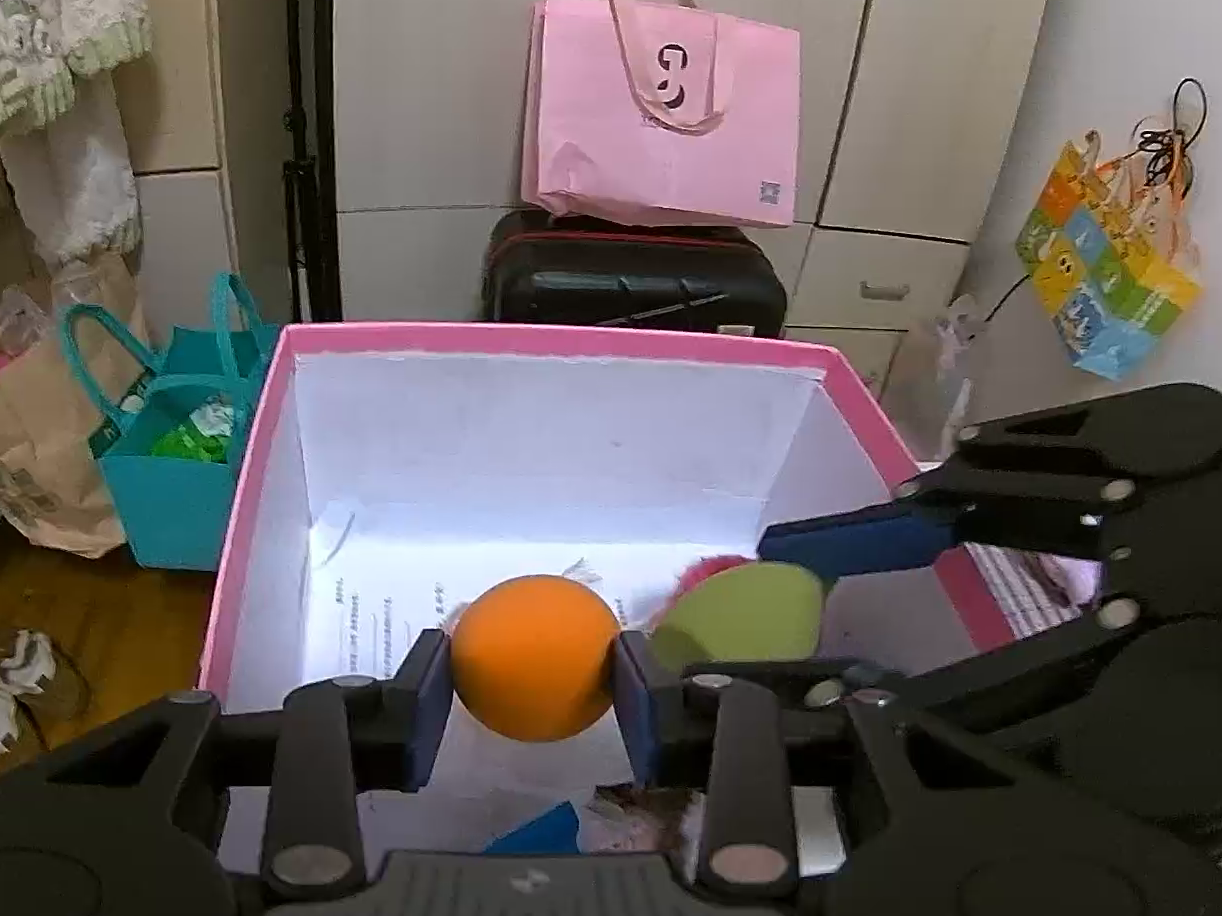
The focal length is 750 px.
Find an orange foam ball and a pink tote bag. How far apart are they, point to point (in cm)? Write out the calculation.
Orange foam ball: pixel (529, 649), depth ≈ 14.7 cm
Pink tote bag: pixel (663, 116), depth ≈ 77.6 cm
Offset in the image plane ≈ 47.2 cm
Depth offset = 77.6 - 14.7 = 62.9 cm
Total distance = √(offset in the image plane² + depth offset²) = √(47.2² + 62.9²) = 78.6 cm
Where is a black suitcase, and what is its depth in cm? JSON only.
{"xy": [546, 270], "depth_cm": 81.2}
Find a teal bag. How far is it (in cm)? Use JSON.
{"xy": [174, 504], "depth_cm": 82.5}
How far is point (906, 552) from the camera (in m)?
0.178
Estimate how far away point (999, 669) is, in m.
0.115
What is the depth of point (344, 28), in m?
0.758
